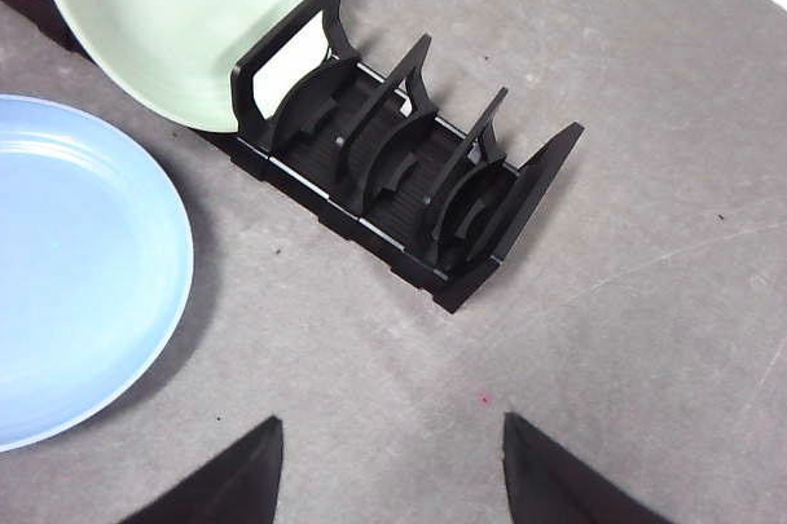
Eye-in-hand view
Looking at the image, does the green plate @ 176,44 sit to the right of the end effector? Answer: No
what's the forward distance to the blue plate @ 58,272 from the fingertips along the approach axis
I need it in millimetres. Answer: 200
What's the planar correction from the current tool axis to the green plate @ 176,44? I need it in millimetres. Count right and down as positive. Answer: (-126, -84)
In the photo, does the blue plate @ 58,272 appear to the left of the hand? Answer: Yes
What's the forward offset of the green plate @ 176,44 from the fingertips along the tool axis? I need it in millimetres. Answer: 267
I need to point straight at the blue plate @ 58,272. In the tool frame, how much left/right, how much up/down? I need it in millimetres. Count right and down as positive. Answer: (-183, 33)
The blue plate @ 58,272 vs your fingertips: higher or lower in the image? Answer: Higher
